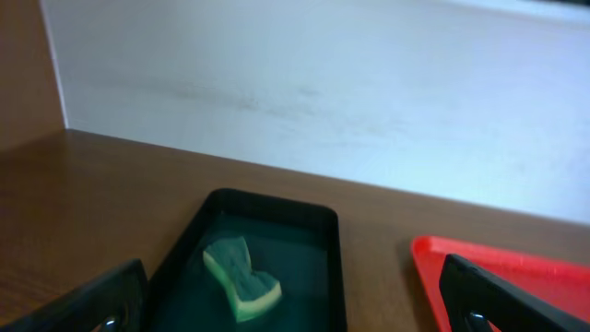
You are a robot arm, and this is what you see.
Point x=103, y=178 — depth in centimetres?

Estimated at 50.2 cm.

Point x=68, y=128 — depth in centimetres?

Estimated at 65.6 cm.

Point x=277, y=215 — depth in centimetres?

Estimated at 45.8 cm.

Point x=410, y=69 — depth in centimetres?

Estimated at 54.5 cm.

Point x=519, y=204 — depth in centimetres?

Estimated at 64.0 cm.

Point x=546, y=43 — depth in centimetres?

Estimated at 51.1 cm.

